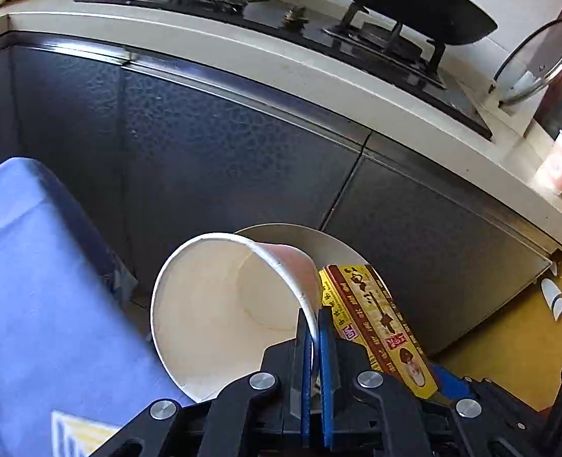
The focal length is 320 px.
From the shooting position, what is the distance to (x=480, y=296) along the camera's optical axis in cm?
46.0

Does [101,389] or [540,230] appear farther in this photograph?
[540,230]

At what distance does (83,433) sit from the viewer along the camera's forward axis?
5.49 inches

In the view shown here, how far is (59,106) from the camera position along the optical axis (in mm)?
468

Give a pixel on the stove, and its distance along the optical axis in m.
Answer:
(289, 20), 0.389 m

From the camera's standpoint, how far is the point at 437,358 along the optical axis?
62.7 centimetres

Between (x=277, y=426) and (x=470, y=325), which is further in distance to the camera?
(x=470, y=325)

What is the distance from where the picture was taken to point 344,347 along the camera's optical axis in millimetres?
92

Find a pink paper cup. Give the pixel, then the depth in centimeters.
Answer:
(217, 307), 16.2 centimeters

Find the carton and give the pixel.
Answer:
(376,322)

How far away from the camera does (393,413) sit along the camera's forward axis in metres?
0.06

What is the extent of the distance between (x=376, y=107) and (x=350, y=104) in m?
0.03

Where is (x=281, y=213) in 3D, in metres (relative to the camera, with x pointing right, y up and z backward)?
(0.000, 0.022, -0.475)

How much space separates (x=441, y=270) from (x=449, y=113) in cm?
24.2

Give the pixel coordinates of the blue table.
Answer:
[28,266]

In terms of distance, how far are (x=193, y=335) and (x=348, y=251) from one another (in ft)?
0.81

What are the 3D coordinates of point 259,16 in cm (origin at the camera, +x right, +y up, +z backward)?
(-4.0, 32.0, -40.0)

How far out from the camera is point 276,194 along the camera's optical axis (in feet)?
1.50

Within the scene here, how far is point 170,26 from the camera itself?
31.8 centimetres

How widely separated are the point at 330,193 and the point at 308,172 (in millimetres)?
42

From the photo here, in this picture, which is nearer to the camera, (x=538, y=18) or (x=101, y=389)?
(x=101, y=389)
